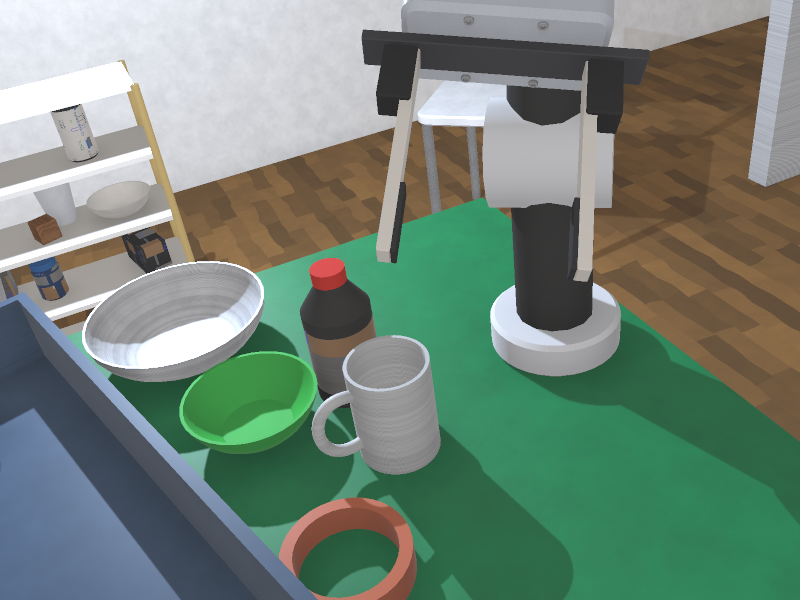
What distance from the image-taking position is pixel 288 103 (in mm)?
3061

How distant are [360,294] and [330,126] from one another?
2.599m

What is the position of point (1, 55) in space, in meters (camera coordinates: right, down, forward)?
(-1.287, -0.790, 2.584)

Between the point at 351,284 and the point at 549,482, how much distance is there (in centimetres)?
22.9

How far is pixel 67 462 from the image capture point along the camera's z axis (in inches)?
27.59

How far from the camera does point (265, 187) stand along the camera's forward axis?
2.980 m

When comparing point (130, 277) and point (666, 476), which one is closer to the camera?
point (666, 476)

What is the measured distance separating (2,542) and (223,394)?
21.0 cm

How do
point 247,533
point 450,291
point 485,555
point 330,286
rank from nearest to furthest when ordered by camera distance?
point 247,533 → point 485,555 → point 330,286 → point 450,291

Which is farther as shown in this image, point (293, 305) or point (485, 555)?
point (293, 305)

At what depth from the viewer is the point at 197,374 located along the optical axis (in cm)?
76.3

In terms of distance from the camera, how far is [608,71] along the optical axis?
0.369 metres

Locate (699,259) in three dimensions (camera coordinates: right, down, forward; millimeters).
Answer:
(839, -113, 2240)

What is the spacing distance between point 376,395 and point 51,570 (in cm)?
28.0

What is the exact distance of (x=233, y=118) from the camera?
3000 mm

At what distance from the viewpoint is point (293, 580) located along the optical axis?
483 millimetres

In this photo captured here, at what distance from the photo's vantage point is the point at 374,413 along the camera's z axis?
60.9 cm
